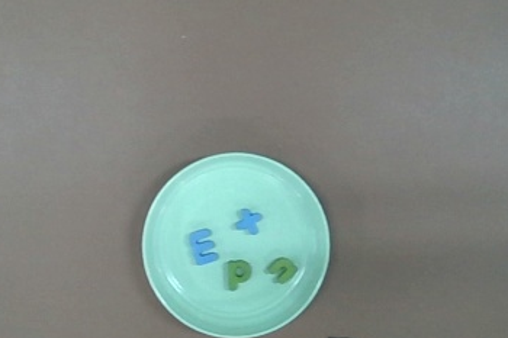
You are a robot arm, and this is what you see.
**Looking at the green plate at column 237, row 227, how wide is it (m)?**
Something like 0.200 m.

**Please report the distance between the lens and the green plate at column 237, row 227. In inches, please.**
Estimated at 24.5 in.

